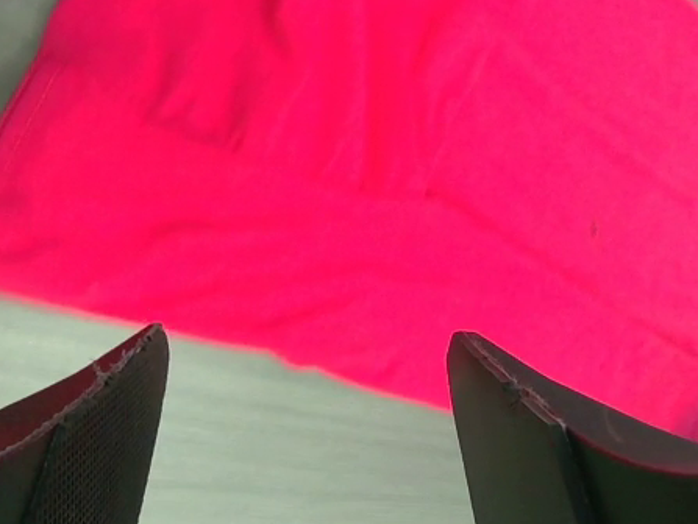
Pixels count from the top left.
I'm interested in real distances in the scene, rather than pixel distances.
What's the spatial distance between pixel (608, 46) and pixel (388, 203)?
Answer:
189 mm.
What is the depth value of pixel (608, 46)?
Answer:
392 mm.
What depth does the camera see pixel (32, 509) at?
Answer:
74 mm.
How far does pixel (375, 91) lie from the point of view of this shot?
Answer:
309 mm.
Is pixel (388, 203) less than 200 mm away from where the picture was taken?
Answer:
No.
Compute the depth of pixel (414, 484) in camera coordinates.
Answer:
395 mm.
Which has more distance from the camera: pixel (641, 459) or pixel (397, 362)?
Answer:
Pixel (397, 362).
